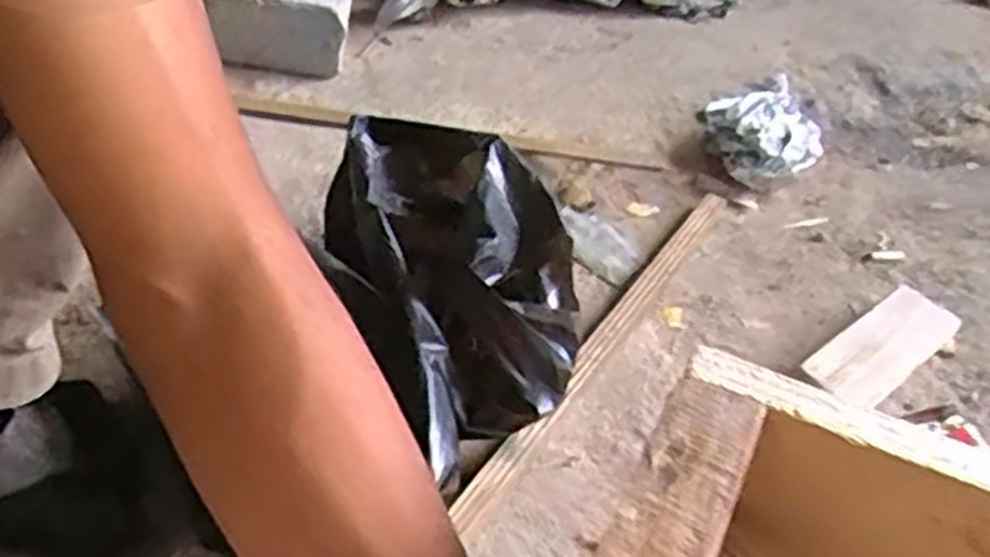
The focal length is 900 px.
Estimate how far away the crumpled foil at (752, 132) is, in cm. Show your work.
Opposite edges: (714, 155), (808, 115)
Actual size: about 10.0 cm
Size in pixels = sqrt((808 - 714)^2 + (155 - 115)^2) = 102 px
Distance = focal length * actual size / size in pixels = 900 * 10.0 / 102 = 88.2 cm
